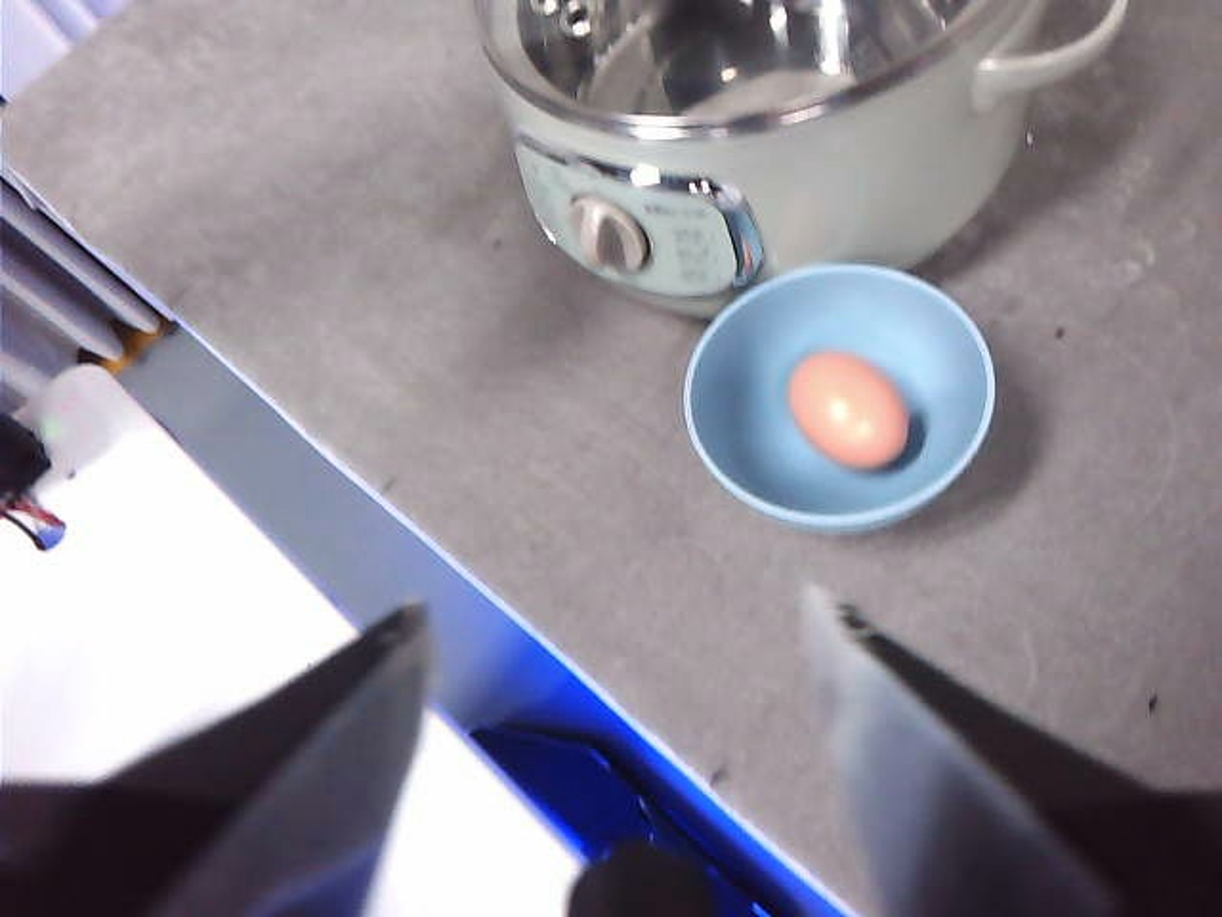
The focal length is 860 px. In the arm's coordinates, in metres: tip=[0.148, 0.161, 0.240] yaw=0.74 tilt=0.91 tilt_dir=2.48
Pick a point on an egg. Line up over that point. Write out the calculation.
Egg: at (850, 411)
Spot straight below the gripper: (743, 821)
Error right in the image ≈ 0.056 m
Error up in the image ≈ 0.149 m
Image right, in the arm's axes = (cos(yaw), sin(yaw)) = (cos(0.74), sin(0.74)) = (0.738, 0.674)
Image up, in the arm's axes = (-sin(yaw), cos(yaw)) = (-0.674, 0.738)
Move = error right × image right + error up × image up = 0.056 × (0.738, 0.674) + 0.149 × (-0.674, 0.738) = (-0.059, 0.148) m
Target = tip + move = (0.148, 0.161) + (-0.059, 0.148) = (0.089, 0.309) m
Length of the move = √((-0.059)² + 0.148²) = 0.159 m
Lined up already (within 0.02 m)? 0.159 ≥ 0.02, so no
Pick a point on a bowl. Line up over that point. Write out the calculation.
Bowl: at (884, 316)
Spot straight below the gripper: (743, 821)
Error right in the image ≈ 0.075 m
Error up in the image ≈ 0.195 m
Image right, in the arm's axes = (cos(yaw), sin(yaw)) = (cos(0.74), sin(0.74)) = (0.738, 0.674)
Image up, in the arm's axes = (-sin(yaw), cos(yaw)) = (-0.674, 0.738)
Move = error right × image right + error up × image up = 0.075 × (0.738, 0.674) + 0.195 × (-0.674, 0.738) = (-0.076, 0.194) m
Target = tip + move = (0.148, 0.161) + (-0.076, 0.194) = (0.072, 0.355) m
Length of the move = √((-0.076)² + 0.194²) = 0.208 m
Lined up already (within 0.02 m)? 0.208 ≥ 0.02, so no
